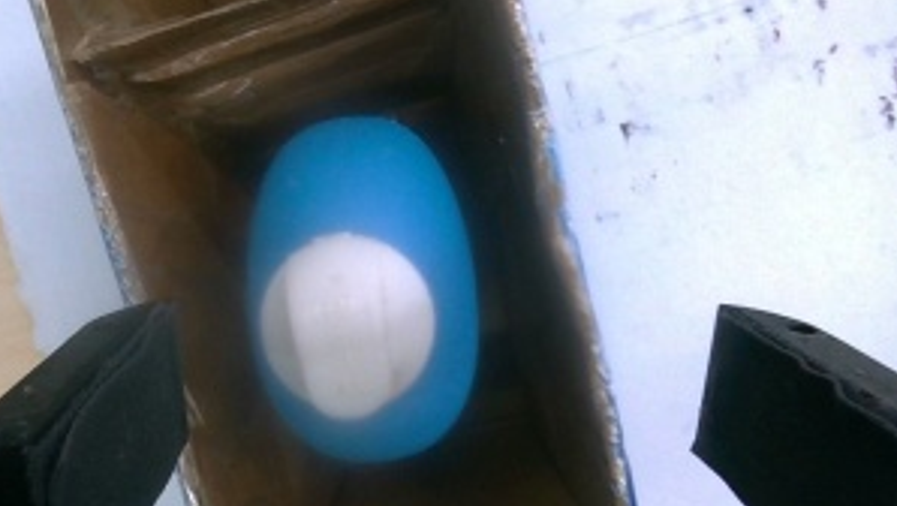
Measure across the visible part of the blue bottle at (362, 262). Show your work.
Actual span ≈ 8.1 cm
Opposite edges: (362, 118), (362, 462)
Span in the image = 462 − 118 = 344 px
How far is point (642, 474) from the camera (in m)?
0.309
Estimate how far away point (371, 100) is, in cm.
26.3
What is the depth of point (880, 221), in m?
0.297
